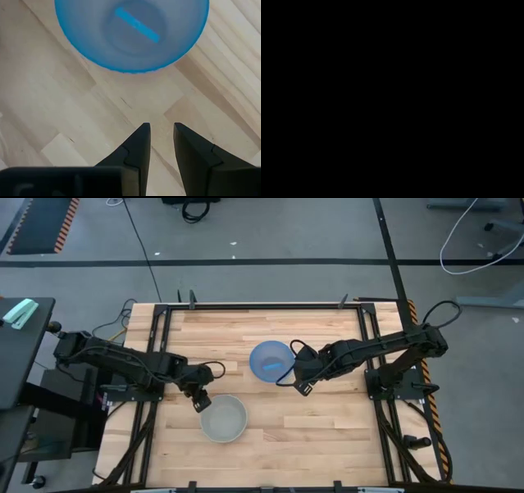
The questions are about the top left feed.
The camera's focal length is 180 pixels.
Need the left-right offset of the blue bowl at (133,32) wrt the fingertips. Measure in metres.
Compared with the fingertips, the blue bowl at (133,32) sits off to the side by 0.032 metres left.

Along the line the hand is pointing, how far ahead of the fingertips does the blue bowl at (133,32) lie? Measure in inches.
Only counting the approach direction, the blue bowl at (133,32) is forward of the fingertip plane by 7.2 inches.

